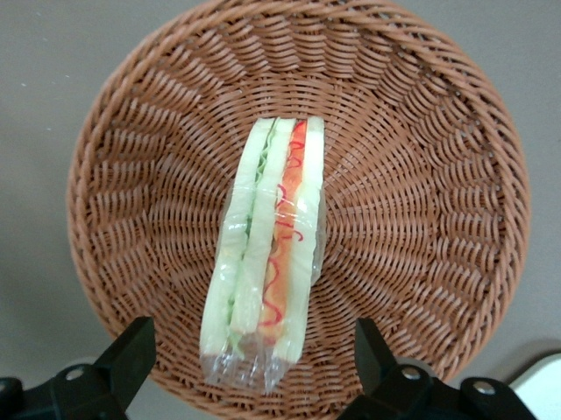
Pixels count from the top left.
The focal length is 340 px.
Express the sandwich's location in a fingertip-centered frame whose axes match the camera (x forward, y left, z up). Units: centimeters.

(0.0, -0.5, 3.3)

